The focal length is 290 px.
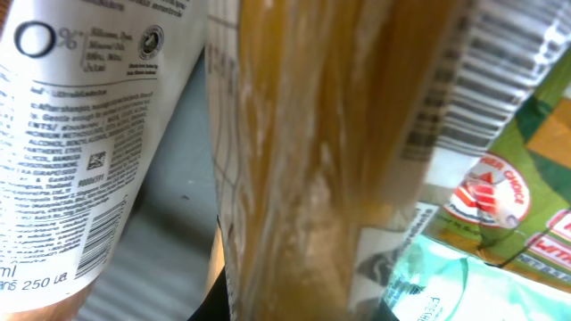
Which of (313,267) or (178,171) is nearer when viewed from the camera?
(313,267)

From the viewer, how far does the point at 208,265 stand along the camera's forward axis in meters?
0.133

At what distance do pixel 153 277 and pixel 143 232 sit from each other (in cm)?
2.7

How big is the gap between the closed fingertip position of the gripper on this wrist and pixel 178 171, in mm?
56

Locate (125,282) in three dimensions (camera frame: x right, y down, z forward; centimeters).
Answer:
(-8.2, 6.1, 14.5)

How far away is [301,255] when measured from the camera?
6.0 cm

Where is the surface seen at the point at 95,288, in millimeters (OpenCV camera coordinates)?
(-100, 67, 150)

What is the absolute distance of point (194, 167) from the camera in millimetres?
115

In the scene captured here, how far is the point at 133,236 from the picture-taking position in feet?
0.435

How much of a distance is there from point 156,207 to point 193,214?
0.017 m

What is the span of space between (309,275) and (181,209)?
80 millimetres

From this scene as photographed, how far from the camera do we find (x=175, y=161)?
0.115 metres

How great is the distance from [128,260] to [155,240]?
22 millimetres

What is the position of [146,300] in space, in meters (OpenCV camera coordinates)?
(-0.072, 0.071, 0.148)

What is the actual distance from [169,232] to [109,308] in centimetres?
7.0

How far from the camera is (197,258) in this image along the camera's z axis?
13.2cm

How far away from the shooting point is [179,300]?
0.473 ft

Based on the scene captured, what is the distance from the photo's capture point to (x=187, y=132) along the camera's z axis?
0.361ft

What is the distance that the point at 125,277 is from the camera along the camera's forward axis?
0.144 metres

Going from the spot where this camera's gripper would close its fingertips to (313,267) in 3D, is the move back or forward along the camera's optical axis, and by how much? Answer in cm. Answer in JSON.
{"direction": "back", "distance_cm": 3.5}

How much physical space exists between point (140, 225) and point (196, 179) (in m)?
0.039
